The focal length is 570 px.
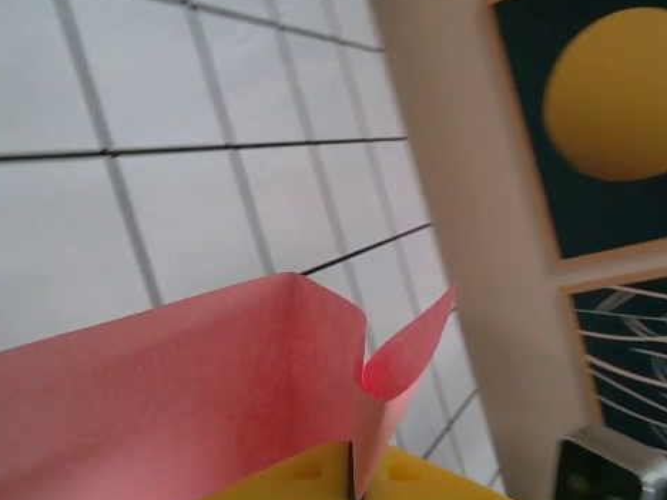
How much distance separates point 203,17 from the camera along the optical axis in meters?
0.396

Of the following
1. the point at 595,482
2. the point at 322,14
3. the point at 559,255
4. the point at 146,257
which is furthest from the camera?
the point at 559,255

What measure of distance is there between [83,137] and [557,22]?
0.537 m

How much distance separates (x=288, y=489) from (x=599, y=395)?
689 mm

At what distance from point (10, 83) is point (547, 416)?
2.183 feet

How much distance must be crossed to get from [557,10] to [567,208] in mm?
220

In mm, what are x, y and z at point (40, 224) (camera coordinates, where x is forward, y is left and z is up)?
(266, 137, 12)

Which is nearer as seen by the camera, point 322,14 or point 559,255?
point 322,14

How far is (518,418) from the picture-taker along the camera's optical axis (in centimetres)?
71.2

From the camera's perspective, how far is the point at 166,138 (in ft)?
1.125

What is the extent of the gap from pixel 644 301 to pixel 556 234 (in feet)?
0.400

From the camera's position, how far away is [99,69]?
31.4 centimetres

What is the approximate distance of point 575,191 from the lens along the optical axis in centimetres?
64.1

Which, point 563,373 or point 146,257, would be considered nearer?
point 146,257

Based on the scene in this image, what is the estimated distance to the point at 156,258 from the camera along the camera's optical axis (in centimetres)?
31.7

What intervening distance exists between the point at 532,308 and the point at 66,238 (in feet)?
1.834

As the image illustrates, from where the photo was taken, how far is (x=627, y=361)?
0.640 m

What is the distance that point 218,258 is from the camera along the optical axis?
356mm

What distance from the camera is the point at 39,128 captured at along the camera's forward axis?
27.7cm

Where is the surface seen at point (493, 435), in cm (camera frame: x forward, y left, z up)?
(73.1, -21.2, -24.5)

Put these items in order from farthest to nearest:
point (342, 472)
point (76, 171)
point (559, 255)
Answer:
point (559, 255)
point (76, 171)
point (342, 472)

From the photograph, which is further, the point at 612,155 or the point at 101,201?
the point at 612,155

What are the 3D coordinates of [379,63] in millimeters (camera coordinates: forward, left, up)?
(626, -51, 206)
